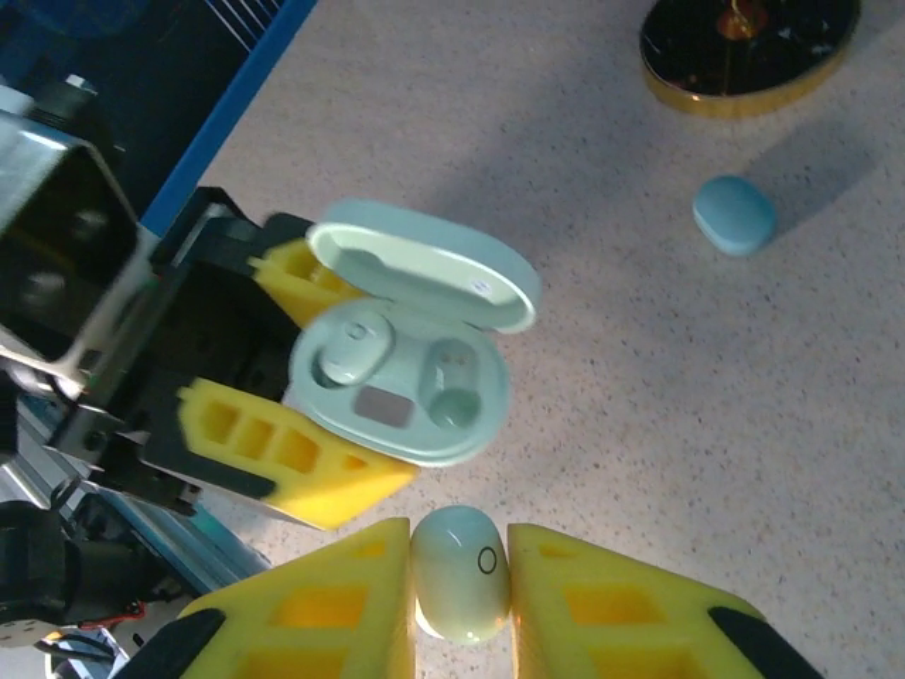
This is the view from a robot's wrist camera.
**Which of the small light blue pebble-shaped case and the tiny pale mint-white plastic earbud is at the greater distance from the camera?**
the small light blue pebble-shaped case

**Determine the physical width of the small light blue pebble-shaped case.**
60mm

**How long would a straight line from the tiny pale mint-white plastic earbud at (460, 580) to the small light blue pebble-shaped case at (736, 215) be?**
370mm

